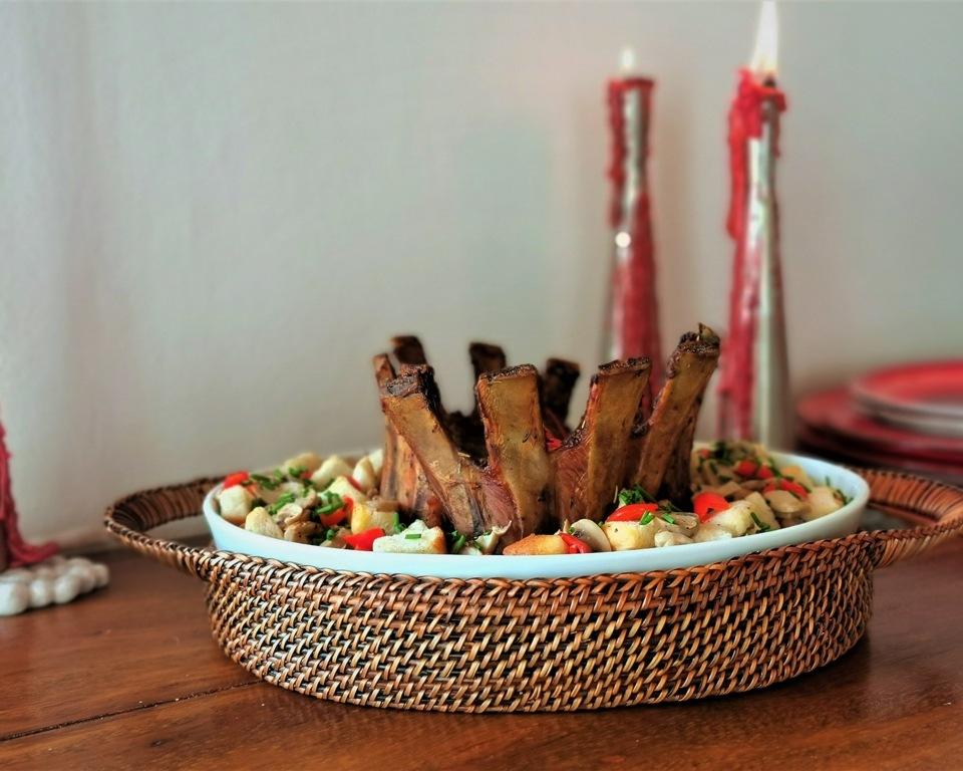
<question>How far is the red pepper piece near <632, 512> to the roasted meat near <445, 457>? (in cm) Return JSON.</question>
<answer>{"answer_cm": 10.4}</answer>
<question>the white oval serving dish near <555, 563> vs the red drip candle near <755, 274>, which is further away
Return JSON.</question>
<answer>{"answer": "red drip candle"}</answer>
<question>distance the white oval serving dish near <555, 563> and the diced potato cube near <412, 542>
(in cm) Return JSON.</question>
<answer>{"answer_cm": 8.2}</answer>
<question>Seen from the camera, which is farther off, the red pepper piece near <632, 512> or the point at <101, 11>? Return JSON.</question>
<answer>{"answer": "point at <101, 11>"}</answer>
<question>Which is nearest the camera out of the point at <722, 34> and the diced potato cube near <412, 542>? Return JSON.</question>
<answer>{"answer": "diced potato cube near <412, 542>"}</answer>
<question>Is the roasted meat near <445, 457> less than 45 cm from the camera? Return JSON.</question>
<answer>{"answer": false}</answer>
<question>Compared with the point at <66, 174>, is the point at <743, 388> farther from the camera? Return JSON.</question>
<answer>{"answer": true}</answer>
